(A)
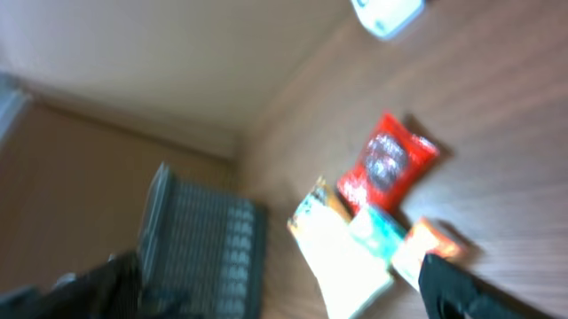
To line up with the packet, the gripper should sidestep right.
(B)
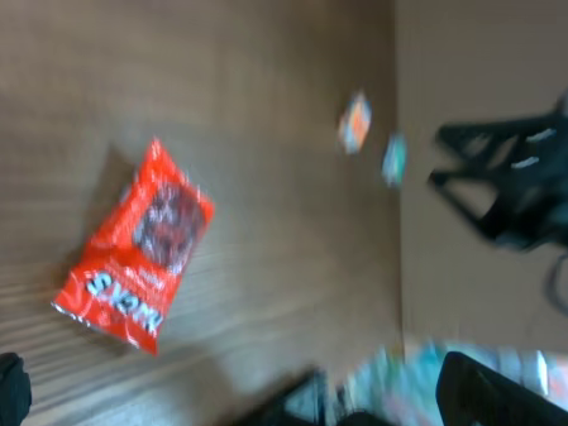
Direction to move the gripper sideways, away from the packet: right.
